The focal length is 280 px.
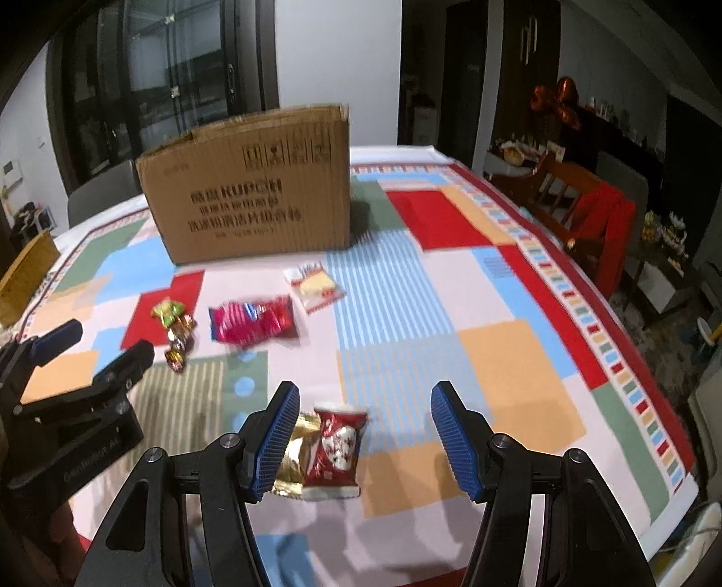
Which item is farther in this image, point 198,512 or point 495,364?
point 495,364

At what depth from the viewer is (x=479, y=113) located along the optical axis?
2.016m

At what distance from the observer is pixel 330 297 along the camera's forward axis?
0.832ft

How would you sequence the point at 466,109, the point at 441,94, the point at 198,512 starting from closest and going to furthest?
the point at 198,512, the point at 466,109, the point at 441,94

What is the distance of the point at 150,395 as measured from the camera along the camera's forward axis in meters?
0.180

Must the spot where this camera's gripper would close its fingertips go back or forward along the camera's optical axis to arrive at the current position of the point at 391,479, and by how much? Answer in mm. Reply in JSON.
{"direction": "forward", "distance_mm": 22}

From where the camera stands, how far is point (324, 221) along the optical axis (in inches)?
10.72

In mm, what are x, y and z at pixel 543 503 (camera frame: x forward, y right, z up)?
(125, 121, -130)

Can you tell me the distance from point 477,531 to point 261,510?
0.445 ft

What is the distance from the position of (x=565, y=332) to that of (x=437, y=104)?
11.837 ft

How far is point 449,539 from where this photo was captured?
121 mm

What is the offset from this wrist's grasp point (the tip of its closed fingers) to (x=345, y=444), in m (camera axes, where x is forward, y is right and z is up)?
(0.021, -0.012, -0.042)

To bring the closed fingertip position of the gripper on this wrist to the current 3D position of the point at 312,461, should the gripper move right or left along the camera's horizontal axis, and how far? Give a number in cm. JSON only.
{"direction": "left", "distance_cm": 3.2}

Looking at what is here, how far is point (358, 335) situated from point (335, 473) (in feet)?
0.378

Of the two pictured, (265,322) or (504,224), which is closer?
(265,322)

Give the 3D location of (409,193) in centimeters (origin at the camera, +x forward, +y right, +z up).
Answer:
(42.4, 7.3, 19.2)

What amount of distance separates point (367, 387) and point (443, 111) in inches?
142.39

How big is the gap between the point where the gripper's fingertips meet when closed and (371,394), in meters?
0.068

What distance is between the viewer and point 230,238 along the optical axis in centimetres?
27.7

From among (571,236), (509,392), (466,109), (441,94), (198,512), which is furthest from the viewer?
(441,94)

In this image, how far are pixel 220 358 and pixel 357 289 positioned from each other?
141 mm

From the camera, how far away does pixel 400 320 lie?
239 millimetres

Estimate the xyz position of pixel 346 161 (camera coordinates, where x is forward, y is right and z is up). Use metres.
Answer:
(0.229, -0.017, 0.137)

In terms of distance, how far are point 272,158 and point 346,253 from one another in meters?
0.129

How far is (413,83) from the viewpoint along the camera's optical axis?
2.691 metres

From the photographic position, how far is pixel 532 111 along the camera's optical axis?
165.8cm

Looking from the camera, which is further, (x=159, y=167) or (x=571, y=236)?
(x=571, y=236)
